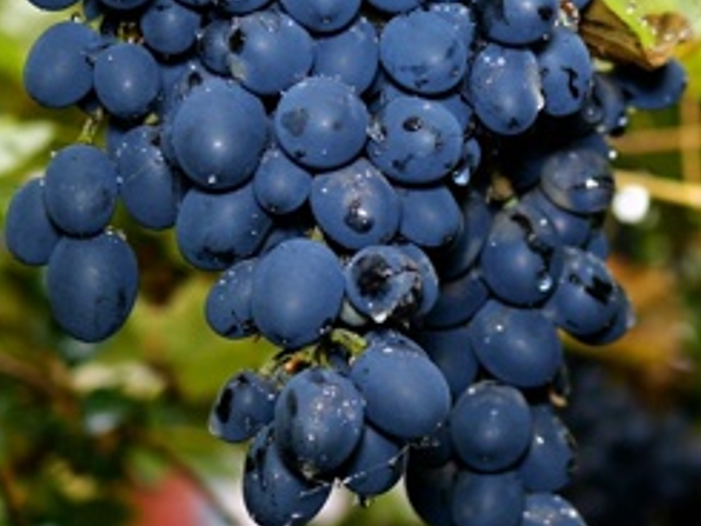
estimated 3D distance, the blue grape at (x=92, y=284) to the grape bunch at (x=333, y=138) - 5 cm
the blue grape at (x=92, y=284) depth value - 45 cm
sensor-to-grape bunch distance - 43 cm
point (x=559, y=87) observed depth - 45 cm
